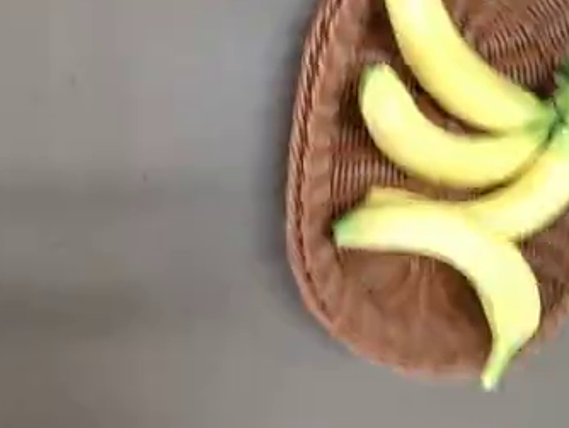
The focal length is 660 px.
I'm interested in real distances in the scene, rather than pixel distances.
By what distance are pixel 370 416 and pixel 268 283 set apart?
151 millimetres

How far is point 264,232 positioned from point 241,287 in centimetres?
5.1

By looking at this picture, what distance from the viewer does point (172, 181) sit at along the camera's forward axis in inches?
21.45

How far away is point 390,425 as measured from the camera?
0.59 meters

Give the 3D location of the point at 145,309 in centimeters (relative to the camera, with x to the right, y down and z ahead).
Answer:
(-12.0, 8.2, 55.7)

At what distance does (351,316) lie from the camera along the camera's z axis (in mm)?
507

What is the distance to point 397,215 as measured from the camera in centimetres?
48.2

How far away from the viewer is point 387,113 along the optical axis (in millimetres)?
477

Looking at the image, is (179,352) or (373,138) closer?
(373,138)

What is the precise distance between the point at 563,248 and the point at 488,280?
0.08 metres

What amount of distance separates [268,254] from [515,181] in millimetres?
198

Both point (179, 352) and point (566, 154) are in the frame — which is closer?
point (566, 154)

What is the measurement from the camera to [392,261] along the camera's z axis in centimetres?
53.8

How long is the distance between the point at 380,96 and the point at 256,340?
0.23 meters

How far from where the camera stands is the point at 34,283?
544mm

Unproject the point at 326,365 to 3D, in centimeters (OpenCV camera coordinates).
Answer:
(3.5, 13.2, 57.9)

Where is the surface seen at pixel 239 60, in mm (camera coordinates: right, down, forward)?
(-37, -124, 536)

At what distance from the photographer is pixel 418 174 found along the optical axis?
51.3 cm

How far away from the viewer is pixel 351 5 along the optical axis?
19.32 inches

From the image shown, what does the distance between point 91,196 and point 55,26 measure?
0.463ft
